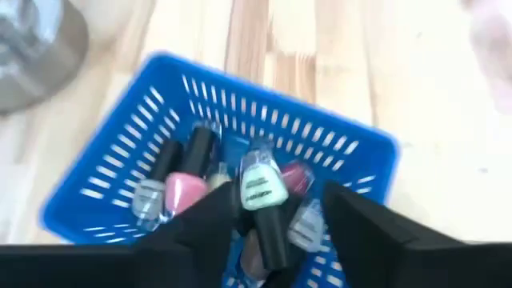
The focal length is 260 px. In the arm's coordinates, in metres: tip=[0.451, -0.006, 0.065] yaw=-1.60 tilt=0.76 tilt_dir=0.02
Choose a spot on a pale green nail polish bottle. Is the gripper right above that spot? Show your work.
Pale green nail polish bottle: at (264, 186)
Spot straight below the gripper: (280, 204)
Offset right in the image ≈ -0.008 m
Offset up in the image ≈ 0.009 m
Image right, in the arm's axes = (cos(yaw), sin(yaw)) = (cos(-1.60), sin(-1.60)) = (-0.029, -1.000)
Image up, in the arm's axes = (-sin(yaw), cos(yaw)) = (1.000, -0.029)
Move = offset right × image right + offset up × image up = -0.008 × (-0.029, -1.000) + 0.009 × (1.000, -0.029) = (0.009, 0.008) m
Target = tip + move = (0.451, -0.006) + (0.009, 0.008) = (0.460, 0.002) m
Length of the move = √(0.009² + 0.008²) = 0.012 m
Lined up (within 0.02 m)? 0.012 < 0.02, so yes
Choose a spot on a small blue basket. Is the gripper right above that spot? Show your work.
Small blue basket: at (112, 167)
Spot straight below the gripper: (280, 204)
Offset right in the image ≈ -0.098 m
Offset up in the image ≈ 0.022 m
Image right, in the arm's axes = (cos(yaw), sin(yaw)) = (cos(-1.60), sin(-1.60)) = (-0.029, -1.000)
Image up, in the arm's axes = (-sin(yaw), cos(yaw)) = (1.000, -0.029)
Move = offset right × image right + offset up × image up = -0.098 × (-0.029, -1.000) + 0.022 × (1.000, -0.029) = (0.025, 0.097) m
Target = tip + move = (0.451, -0.006) + (0.025, 0.097) = (0.476, 0.091) m
Length of the move = √(0.025² + 0.097²) = 0.100 m
Lined up (within 0.02 m)? 0.100 ≥ 0.02, so no
